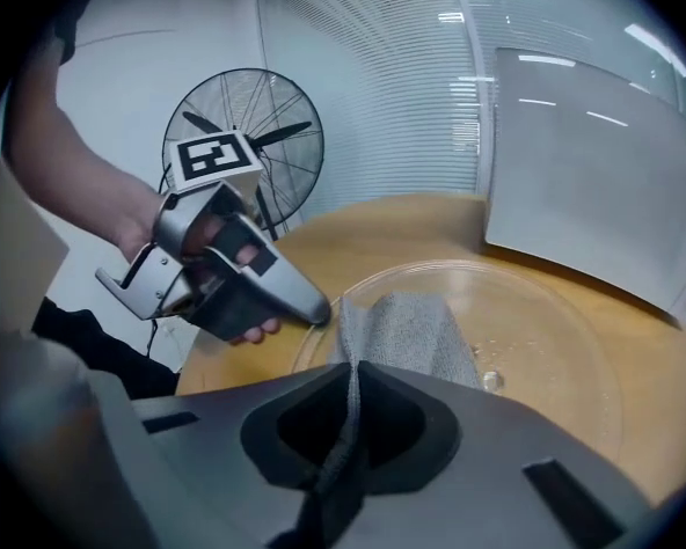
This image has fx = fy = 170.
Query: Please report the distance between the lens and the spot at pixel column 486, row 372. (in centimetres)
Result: roughly 9.5 cm
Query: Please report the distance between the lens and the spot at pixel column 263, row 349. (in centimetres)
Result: roughly 14.6 cm
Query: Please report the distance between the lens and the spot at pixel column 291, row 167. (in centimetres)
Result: roughly 74.1 cm
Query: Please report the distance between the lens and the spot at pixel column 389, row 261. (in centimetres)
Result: roughly 23.3 cm
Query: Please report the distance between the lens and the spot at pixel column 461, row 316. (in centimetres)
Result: roughly 13.1 cm
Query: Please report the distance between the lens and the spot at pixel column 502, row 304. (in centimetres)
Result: roughly 12.8 cm
